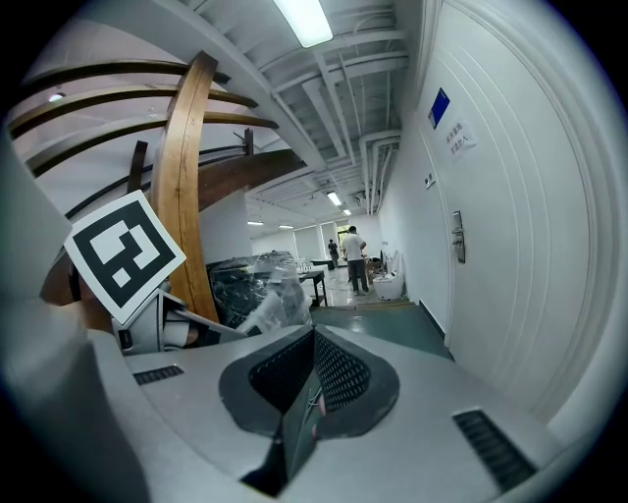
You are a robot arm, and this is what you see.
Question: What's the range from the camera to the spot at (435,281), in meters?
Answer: 1.277

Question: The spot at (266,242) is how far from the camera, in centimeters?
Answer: 507.0

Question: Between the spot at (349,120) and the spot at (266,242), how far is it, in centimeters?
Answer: 438.9

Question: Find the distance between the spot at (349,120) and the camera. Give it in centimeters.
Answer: 141.6

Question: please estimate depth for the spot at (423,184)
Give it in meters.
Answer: 1.196

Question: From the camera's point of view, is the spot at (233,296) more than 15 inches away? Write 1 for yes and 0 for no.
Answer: 1

